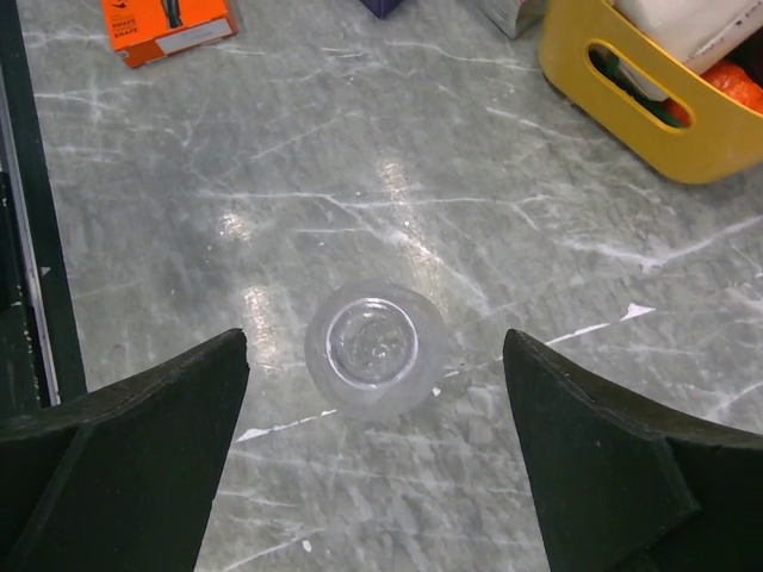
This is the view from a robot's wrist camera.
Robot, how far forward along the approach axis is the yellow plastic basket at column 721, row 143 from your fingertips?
Around 0.169 m

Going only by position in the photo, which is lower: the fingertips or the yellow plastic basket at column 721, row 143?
The fingertips

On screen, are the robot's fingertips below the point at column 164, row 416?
No

